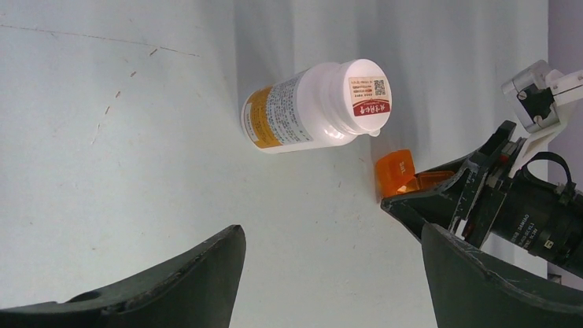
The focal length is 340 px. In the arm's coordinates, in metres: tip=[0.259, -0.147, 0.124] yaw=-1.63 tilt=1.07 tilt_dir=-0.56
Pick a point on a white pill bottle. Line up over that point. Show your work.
White pill bottle: pixel (309, 113)
Spot straight below the gripper: (223, 217)
Offset right in the picture ≈ 0.016 m
Offset up in the picture ≈ 0.061 m
Picture right, in the arm's axes = (cos(yaw), sin(yaw)) = (cos(-1.63), sin(-1.63)) = (-0.059, -0.998)
Picture up, in the arm's axes = (-sin(yaw), cos(yaw)) = (0.998, -0.059)
Move = offset right × picture right + offset up × picture up = 0.016 × (-0.059, -0.998) + 0.061 × (0.998, -0.059) = (0.060, -0.020) m
New position = tip + move = (0.259, -0.147) + (0.060, -0.020) = (0.319, -0.167) m
Length of the move = √(0.060² + (-0.020)²) = 0.063 m
Lined up before the move (within 0.02 m)? 0.063 ≥ 0.02, so no
